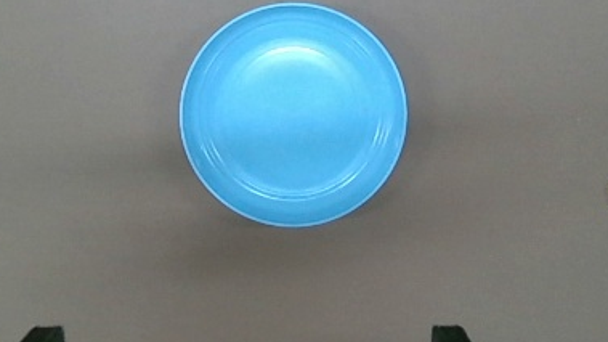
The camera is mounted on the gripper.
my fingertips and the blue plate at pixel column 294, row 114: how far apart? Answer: Approx. 40.1 cm.
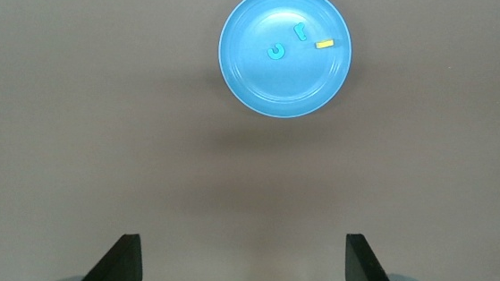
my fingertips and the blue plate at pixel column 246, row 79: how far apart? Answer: Approx. 40.0 cm.
